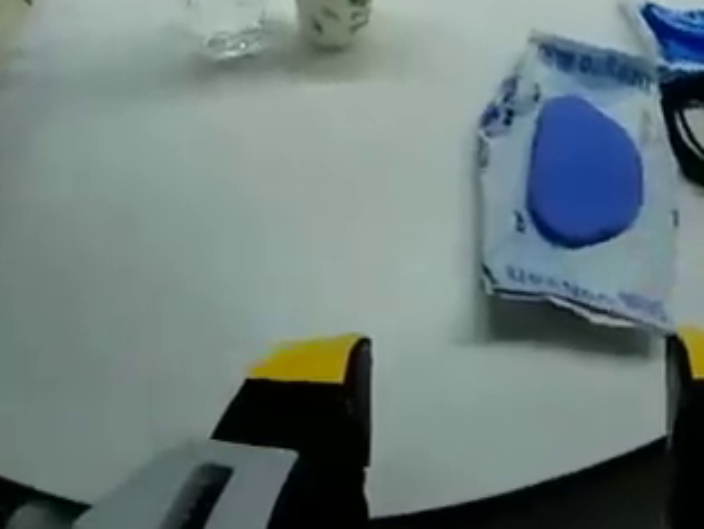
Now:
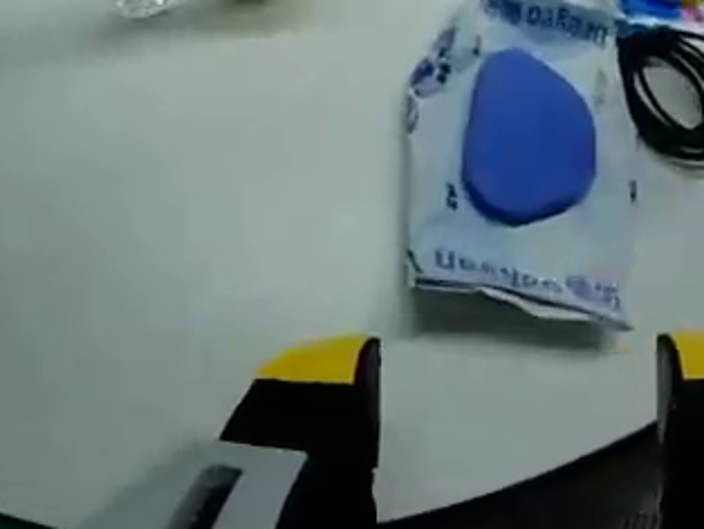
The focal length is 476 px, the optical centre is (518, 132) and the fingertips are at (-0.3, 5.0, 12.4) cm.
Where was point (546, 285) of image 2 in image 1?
[601, 298]
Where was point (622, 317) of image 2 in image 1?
[667, 325]
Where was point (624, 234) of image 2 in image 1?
[668, 256]
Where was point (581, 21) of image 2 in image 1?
[628, 68]
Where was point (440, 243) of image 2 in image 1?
[511, 260]
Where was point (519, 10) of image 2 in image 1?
[572, 59]
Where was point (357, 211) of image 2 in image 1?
[435, 236]
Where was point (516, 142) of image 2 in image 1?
[574, 176]
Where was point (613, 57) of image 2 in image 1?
[656, 100]
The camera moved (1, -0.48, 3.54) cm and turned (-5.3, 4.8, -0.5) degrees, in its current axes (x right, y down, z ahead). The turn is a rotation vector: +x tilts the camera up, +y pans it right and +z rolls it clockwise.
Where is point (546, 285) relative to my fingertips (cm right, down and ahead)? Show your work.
Same point in image 1: (601, 298)
Lens distortion: too large to triangulate
Depth ~ 20.1 cm
Right of the camera ~ 1.2 cm
Down from the camera ~ 6.7 cm
Offset = (right, down, depth) - fingertips = (1.2, 6.7, 20.1) - (-0.3, 5.0, 12.4) = (1.5, 1.7, 7.7) cm
Would closing now pinch that exact spot? no
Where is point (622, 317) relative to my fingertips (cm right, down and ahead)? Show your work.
Same point in image 1: (667, 325)
Lens distortion: too large to triangulate
Depth ~ 20.2 cm
Right of the camera ~ 4.7 cm
Down from the camera ~ 8.4 cm
Offset = (right, down, depth) - fingertips = (4.7, 8.4, 20.2) - (-0.3, 5.0, 12.4) = (5.0, 3.4, 7.8) cm
Would closing now pinch that exact spot? no
